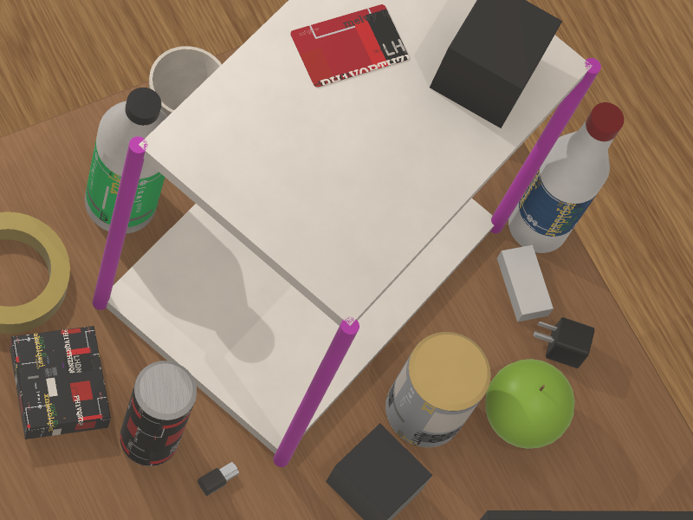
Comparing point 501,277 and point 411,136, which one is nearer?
point 411,136

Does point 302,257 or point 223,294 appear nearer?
point 302,257

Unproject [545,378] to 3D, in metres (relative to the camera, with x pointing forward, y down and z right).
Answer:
(2.072, 0.107, 0.179)

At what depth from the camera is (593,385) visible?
216.0 cm

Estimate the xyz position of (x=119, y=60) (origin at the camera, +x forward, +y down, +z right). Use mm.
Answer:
(2989, -260, -295)

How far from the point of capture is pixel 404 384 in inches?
80.07

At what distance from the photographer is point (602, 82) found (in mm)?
3114

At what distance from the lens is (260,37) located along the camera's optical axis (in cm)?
186.0

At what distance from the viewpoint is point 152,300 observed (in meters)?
2.095

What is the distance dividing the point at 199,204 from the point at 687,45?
1.501 m

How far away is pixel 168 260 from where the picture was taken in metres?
2.113

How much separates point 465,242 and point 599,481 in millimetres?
258

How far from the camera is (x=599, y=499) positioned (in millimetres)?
2116

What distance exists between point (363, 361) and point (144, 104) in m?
0.330

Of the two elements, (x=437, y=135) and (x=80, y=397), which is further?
(x=80, y=397)

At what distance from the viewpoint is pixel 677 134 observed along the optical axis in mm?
3104

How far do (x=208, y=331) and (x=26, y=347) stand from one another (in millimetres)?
168
